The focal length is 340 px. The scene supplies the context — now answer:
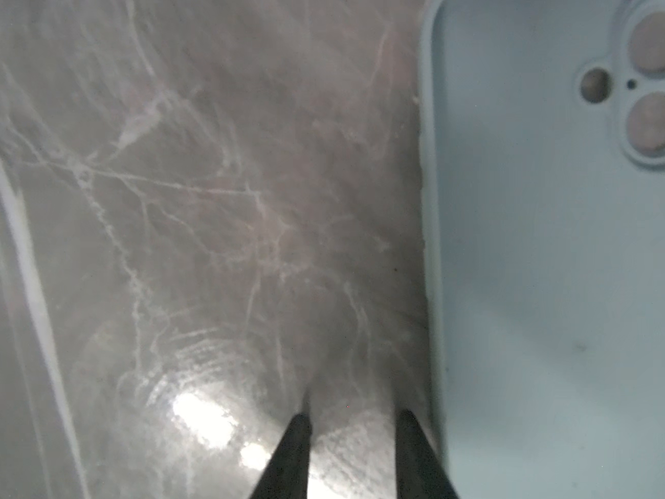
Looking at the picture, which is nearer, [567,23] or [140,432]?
[567,23]

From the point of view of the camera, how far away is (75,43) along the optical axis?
0.090 m

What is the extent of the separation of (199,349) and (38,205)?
0.185 feet

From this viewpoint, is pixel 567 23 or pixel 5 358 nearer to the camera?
pixel 567 23

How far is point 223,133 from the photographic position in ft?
0.299

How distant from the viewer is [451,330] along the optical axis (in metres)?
0.095

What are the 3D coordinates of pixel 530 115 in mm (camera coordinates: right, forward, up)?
(52, 84, 33)

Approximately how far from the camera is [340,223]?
0.093 m

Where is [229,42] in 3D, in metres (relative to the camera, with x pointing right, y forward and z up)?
(-0.026, 0.087, 0.049)

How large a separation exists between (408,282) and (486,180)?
0.033 meters

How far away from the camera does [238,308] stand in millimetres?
98

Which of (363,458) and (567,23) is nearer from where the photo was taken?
(567,23)

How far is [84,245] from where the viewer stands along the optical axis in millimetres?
98

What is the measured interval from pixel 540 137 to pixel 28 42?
0.439ft

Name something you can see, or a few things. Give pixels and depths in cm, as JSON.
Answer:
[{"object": "phone case", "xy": [575, 244], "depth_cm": 8.9}]

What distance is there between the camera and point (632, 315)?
0.297 feet

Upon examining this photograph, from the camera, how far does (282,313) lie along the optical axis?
0.098m

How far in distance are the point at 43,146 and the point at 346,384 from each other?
0.102 meters
